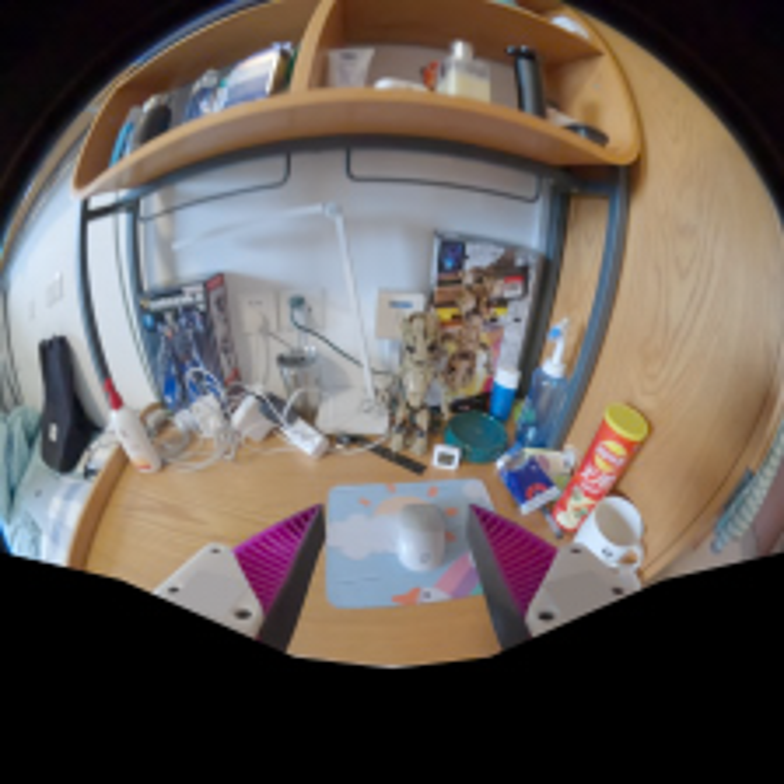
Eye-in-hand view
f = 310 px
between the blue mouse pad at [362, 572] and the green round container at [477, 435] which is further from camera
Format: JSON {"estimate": "green round container"}
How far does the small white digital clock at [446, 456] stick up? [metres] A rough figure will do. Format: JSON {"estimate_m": 0.04}
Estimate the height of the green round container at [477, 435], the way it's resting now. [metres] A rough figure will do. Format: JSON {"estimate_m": 0.04}
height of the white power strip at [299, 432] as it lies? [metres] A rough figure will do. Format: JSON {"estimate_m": 0.05}
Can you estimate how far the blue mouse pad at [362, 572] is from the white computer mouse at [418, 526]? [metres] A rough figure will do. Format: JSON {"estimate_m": 0.10}
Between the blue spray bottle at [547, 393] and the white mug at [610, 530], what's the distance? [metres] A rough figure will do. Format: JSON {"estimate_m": 0.26}
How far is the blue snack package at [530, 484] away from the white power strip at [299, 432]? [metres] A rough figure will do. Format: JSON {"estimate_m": 0.41}
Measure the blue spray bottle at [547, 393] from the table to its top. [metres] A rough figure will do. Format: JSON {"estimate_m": 0.18}
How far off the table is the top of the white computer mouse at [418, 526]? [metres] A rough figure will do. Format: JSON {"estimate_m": 0.04}
